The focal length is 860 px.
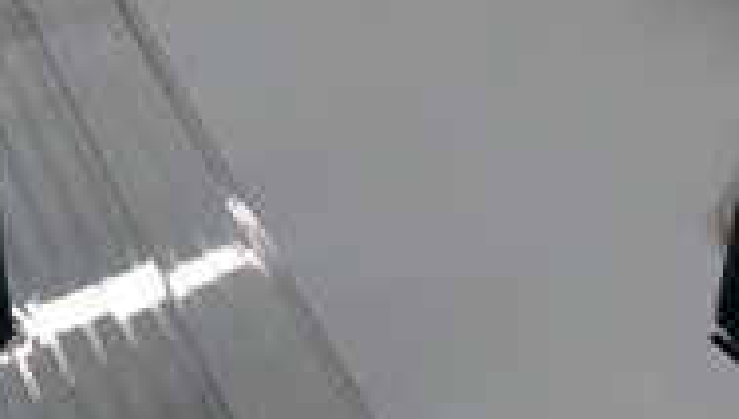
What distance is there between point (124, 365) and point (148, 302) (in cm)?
2.0

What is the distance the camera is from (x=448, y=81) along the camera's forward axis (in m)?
0.329

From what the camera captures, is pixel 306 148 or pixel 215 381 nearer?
pixel 215 381

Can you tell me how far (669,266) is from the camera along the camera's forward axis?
1.034 feet

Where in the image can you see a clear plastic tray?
(49, 302)

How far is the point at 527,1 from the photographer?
0.368 m

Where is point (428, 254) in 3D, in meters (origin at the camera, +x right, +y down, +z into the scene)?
(0.019, 0.015, 0.286)

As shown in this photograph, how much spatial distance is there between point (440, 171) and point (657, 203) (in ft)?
0.286

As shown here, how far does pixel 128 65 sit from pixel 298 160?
2.64 inches

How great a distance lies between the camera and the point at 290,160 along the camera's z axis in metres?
0.288

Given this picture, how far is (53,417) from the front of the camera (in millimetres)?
222

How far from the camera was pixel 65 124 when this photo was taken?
26.8cm

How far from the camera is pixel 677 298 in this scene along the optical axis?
1.013ft

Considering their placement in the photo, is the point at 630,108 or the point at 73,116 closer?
the point at 73,116

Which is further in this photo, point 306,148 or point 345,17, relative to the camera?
point 345,17

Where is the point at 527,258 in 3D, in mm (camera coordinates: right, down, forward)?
(53, 17, 298)

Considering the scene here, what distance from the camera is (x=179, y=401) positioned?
0.770ft

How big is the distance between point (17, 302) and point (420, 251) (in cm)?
12.7
